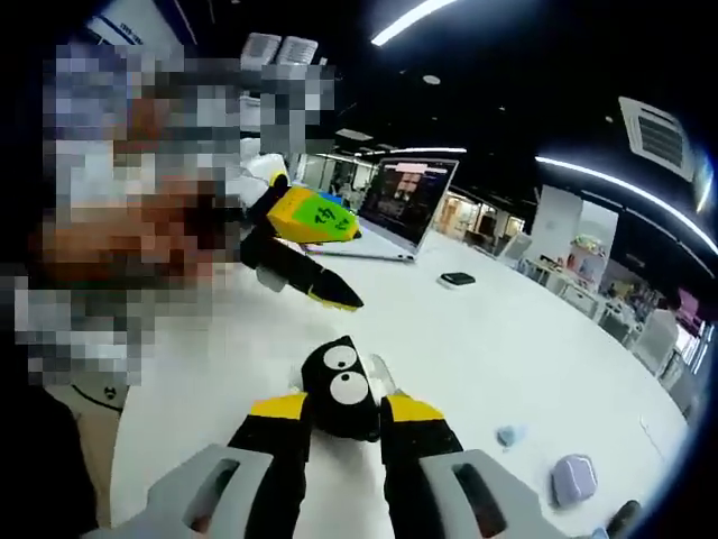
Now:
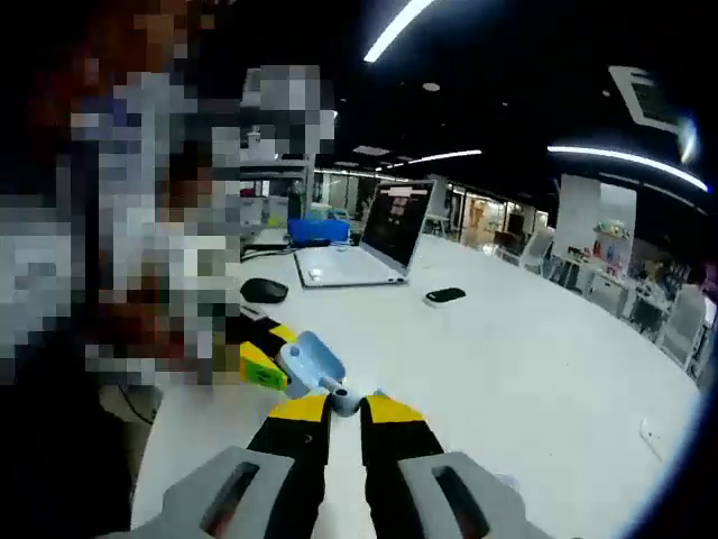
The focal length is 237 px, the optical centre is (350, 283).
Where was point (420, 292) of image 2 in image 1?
[430, 273]
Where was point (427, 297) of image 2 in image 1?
[443, 277]
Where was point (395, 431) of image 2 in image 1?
on the gripper
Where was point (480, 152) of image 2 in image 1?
[465, 151]
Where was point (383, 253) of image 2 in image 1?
[385, 229]
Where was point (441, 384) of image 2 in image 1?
[492, 370]
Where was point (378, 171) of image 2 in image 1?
[357, 156]
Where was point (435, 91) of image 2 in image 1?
[435, 85]
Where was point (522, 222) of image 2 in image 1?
[493, 225]
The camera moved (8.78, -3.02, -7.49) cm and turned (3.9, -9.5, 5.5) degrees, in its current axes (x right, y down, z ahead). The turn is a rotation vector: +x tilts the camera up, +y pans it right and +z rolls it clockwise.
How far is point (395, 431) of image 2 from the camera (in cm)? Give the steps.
Match in image 1: it moves with the camera, so can't triangulate
Estimated depth ~ 7.4 cm
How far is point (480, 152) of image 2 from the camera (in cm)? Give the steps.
Match in image 1: (465, 151)
Lens distortion: too large to triangulate
Estimated depth ~ 366.9 cm
